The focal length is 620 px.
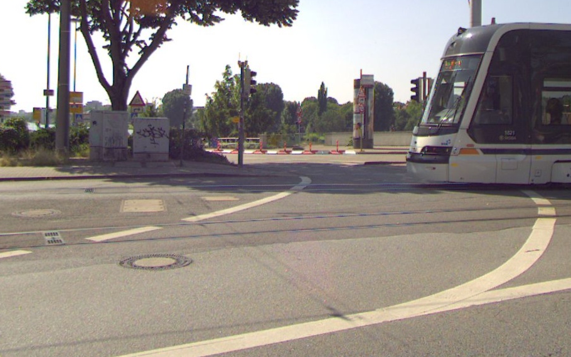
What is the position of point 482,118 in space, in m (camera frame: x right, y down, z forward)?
(4.32, -1.28, 13.85)

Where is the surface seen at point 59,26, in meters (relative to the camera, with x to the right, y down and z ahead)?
(-7.30, -4.71, 19.18)

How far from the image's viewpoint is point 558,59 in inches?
547

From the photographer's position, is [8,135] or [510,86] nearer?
[510,86]

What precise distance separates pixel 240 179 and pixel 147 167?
3.40m

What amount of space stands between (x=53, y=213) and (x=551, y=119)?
1065 centimetres

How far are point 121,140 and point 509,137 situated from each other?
1158 cm

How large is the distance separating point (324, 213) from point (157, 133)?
1136 cm

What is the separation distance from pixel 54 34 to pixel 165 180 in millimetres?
8601

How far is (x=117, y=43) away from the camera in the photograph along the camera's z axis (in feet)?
80.6

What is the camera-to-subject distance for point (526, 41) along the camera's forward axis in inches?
538

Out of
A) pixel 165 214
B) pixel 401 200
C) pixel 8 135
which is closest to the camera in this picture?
pixel 165 214

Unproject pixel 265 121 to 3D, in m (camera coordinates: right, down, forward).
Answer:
(-1.98, -5.23, 58.70)

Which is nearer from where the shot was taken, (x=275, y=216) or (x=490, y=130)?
(x=275, y=216)

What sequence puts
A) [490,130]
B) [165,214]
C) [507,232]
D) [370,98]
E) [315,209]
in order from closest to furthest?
[507,232] < [165,214] < [315,209] < [490,130] < [370,98]

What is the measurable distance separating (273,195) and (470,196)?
143 inches

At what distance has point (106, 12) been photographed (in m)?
23.6

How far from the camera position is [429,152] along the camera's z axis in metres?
14.3

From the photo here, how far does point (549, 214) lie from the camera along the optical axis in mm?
9667

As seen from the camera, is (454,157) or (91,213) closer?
(91,213)

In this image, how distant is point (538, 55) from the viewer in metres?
13.7

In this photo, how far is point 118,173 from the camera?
1533 cm

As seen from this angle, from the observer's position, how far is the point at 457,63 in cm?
1423
